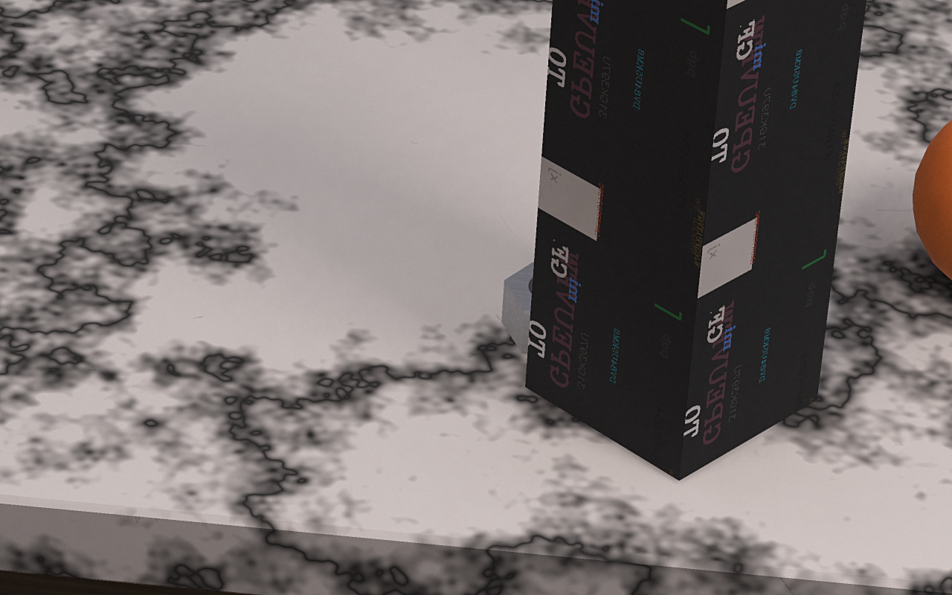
Distance, pixel (165, 423) to pixel (712, 195)? Give it in centimeters. A rough figure will do. 20
Find the depth of pixel (165, 423). Give it in centimeters. A rough figure will do. 120
Length of the straight line joining pixel (599, 118) and pixel (552, 93)? Give it in centimeters. A rough figure will do. 2
distance camera pixel (329, 571)
Give it in centimeters. A rough figure will do. 116
Guess how far pixel (599, 118) is from the lens. Give it in centimeters. A rough figure will do. 115
